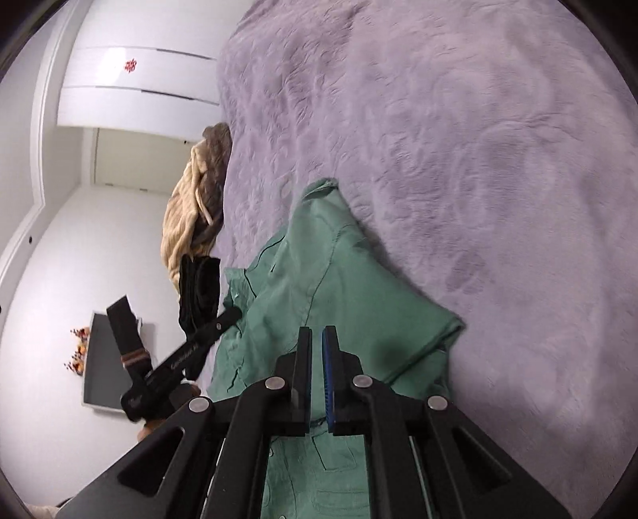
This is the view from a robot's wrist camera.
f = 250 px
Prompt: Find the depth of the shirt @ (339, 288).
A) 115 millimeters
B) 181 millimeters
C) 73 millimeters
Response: B

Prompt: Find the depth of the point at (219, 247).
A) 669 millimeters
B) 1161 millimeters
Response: A

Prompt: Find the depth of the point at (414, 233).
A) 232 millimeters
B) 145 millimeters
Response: B

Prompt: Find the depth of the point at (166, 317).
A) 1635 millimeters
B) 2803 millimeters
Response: A

